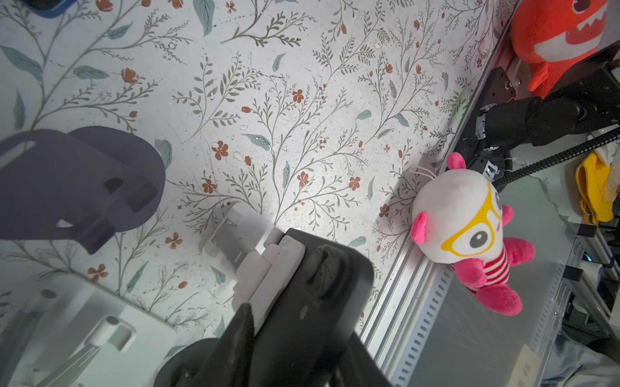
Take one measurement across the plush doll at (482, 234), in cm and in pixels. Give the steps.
Real span ≈ 11.6 cm
Edges: (453, 267), (508, 206)
Span in the image = √((508 − 453)² + (267 − 206)²) = 82 px
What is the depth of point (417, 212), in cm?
28.9
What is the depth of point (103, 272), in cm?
19.0
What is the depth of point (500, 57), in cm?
38.3
